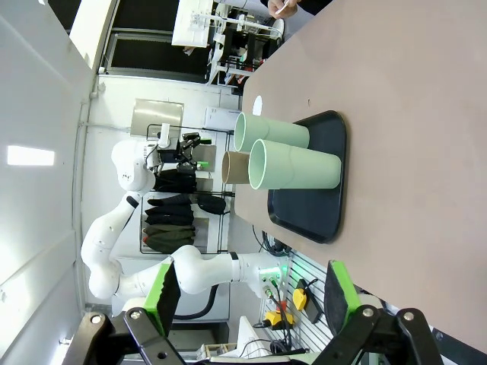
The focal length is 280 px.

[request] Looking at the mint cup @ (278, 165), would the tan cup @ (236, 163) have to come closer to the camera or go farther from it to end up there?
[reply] Closer
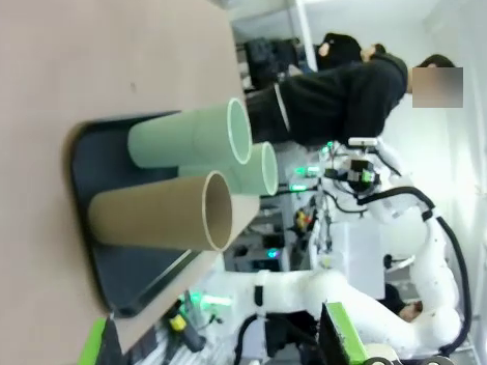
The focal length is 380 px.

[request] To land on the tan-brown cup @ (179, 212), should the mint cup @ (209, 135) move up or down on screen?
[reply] Down
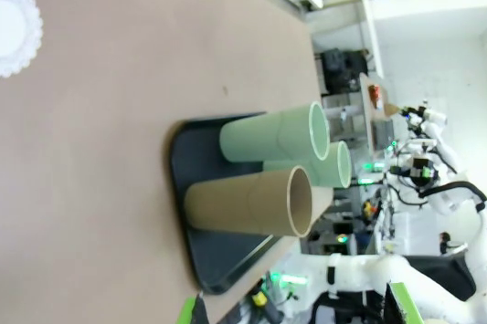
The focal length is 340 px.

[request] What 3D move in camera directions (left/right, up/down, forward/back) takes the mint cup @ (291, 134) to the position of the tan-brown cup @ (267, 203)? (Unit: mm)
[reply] Left by 33 mm; down by 89 mm; back by 88 mm
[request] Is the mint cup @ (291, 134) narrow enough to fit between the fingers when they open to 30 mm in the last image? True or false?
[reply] False
